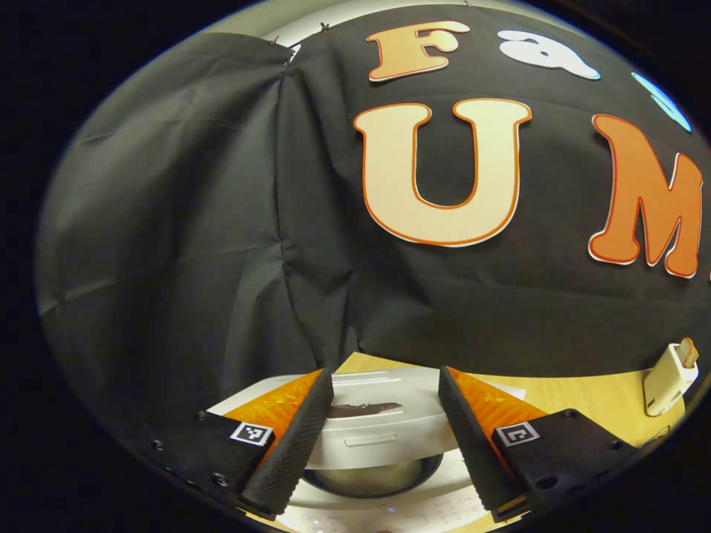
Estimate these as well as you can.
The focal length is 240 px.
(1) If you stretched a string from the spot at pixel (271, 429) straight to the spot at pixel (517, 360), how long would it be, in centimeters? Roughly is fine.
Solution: approximately 32 cm
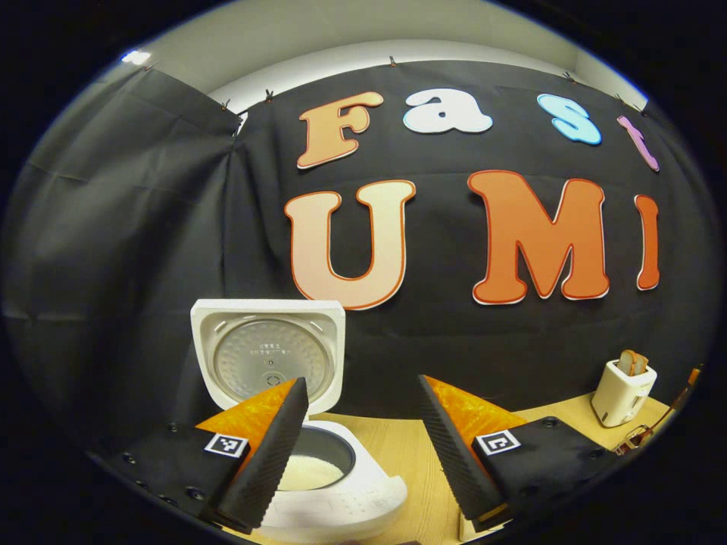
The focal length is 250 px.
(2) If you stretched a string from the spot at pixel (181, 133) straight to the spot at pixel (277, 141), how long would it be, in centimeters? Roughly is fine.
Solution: approximately 38 cm
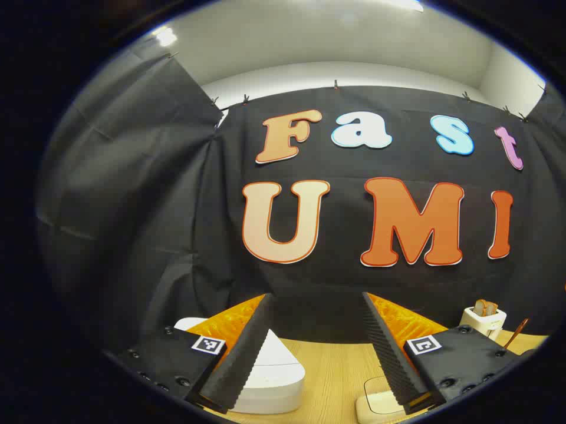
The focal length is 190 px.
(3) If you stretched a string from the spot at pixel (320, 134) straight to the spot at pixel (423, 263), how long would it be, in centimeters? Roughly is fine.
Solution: approximately 65 cm
